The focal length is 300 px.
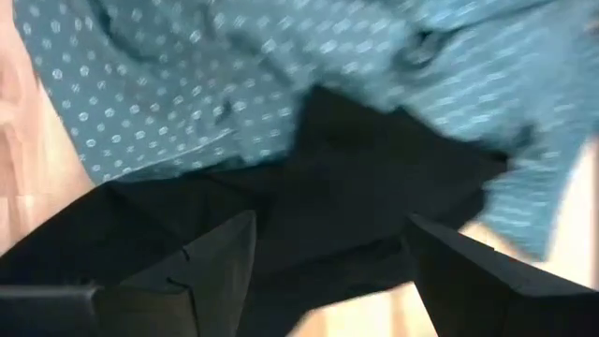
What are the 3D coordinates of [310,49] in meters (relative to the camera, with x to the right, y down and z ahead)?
(0.003, -0.045, 0.112)

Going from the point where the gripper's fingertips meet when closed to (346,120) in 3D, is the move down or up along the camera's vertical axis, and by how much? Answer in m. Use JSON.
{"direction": "up", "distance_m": 0.040}

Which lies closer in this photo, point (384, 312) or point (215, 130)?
point (215, 130)

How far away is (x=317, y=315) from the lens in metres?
0.177

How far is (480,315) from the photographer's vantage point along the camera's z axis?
6.6 cm

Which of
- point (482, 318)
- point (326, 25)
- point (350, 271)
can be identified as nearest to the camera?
point (482, 318)

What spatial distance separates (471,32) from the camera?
13.1 cm

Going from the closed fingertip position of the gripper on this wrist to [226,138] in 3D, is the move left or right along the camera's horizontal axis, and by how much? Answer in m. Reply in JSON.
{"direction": "left", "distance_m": 0.042}

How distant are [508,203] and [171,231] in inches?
7.74

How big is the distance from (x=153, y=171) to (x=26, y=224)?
67 mm

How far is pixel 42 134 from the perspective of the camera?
137 mm

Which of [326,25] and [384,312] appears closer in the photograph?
[326,25]

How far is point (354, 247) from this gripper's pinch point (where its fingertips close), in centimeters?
3.5

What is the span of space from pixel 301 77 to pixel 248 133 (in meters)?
0.032

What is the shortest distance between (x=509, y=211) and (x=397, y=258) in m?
0.091

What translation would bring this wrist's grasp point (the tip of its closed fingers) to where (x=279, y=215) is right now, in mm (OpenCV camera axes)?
(-20, 0, 17)

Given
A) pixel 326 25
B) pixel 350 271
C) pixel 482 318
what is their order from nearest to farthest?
pixel 482 318, pixel 326 25, pixel 350 271

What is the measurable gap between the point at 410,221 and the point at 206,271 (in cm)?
6.6

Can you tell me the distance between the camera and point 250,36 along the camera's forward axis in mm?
107

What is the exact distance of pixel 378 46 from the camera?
0.118 m

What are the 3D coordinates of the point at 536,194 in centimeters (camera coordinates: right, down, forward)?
(15.2, 1.5, 19.4)

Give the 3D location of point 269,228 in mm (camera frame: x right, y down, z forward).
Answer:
(-14, 24, 126)

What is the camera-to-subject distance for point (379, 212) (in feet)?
0.448

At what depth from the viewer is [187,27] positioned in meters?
0.109

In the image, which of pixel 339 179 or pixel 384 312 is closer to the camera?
pixel 339 179

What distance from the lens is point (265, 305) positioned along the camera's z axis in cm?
14.8

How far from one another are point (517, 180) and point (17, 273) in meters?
0.257
